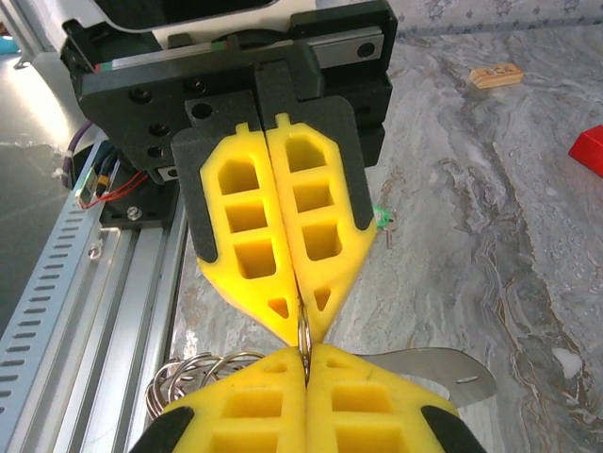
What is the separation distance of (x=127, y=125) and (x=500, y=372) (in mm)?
279

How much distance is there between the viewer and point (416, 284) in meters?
0.308

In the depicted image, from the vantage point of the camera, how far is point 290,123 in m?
0.105

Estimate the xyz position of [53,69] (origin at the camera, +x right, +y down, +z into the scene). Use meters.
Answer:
(-0.388, -0.244, 0.565)

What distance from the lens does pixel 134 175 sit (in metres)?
0.390

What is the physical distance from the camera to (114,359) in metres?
0.278

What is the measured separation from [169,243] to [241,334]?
0.399 ft

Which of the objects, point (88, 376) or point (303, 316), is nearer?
point (303, 316)

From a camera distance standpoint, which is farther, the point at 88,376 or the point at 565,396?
the point at 88,376

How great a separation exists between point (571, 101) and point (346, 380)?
553mm

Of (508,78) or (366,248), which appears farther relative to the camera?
(508,78)

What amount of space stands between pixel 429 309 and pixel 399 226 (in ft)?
0.283

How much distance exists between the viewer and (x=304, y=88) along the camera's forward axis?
108 millimetres

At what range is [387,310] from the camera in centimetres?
29.4

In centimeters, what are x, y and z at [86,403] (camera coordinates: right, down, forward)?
(-15.3, 12.5, 25.8)

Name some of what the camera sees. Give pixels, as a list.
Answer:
- green key (379, 220)

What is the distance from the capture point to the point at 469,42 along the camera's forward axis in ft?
1.887

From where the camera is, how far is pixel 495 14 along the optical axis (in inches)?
24.56
